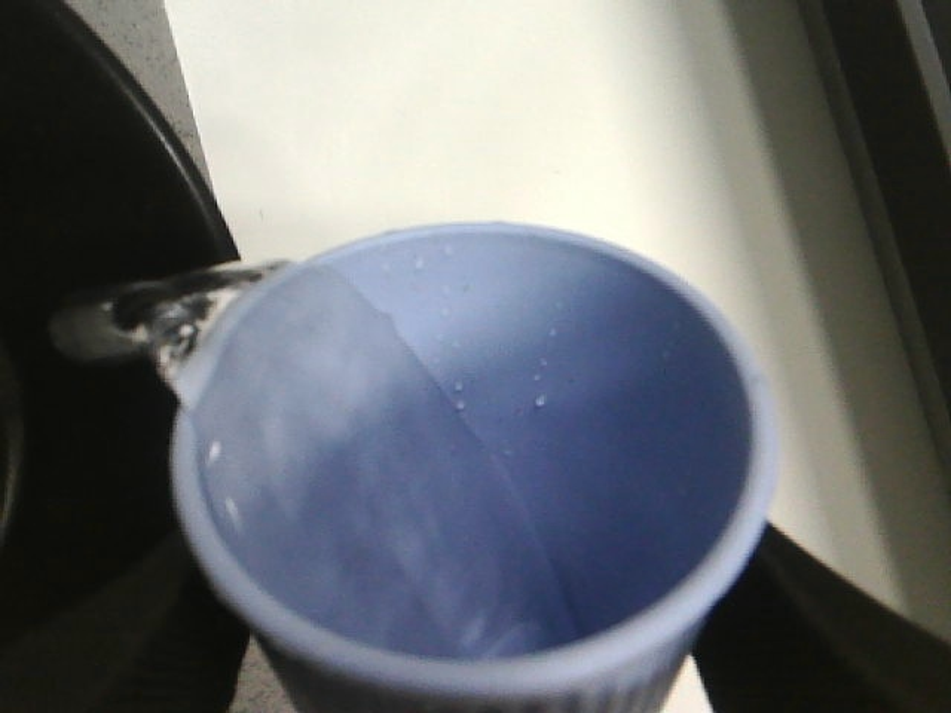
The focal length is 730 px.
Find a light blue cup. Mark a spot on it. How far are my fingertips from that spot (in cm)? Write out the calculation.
Where the fingertips would meet: at (485, 538), depth ≈ 11.7 cm
Light blue cup: at (473, 468), depth ≈ 17.1 cm
Forward = object depth - fingertip depth = 17.1 - 11.7 = 5.4 cm
Right of the fingertips ≈ -0.3 cm
Down from the fingertips ≈ -0.2 cm
Straight-line distance = √(forward² + right² + down²) = √(5.4² + (-0.3)² + (-0.2)²) = 5.4 cm
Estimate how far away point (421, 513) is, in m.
0.161
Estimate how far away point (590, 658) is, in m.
0.077
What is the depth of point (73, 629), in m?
0.075
